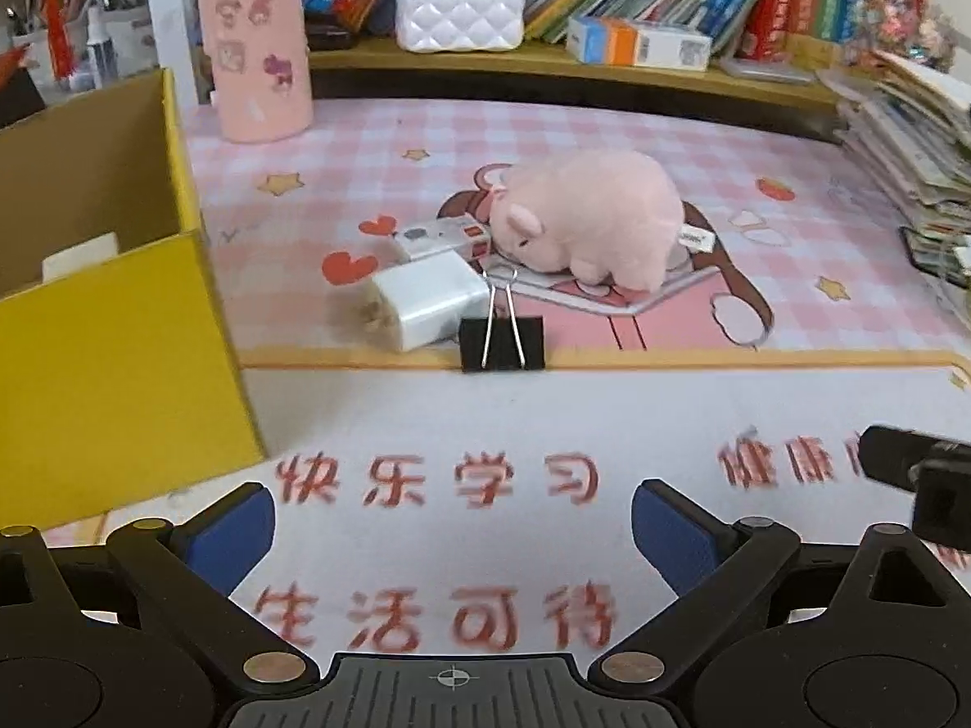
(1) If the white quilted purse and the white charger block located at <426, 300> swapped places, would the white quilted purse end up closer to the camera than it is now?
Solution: Yes.
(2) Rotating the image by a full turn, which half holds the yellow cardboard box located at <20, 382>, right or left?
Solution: Left.
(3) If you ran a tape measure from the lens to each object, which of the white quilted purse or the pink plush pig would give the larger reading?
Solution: The white quilted purse.
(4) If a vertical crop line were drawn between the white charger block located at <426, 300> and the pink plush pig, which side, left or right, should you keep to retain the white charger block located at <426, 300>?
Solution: Left.
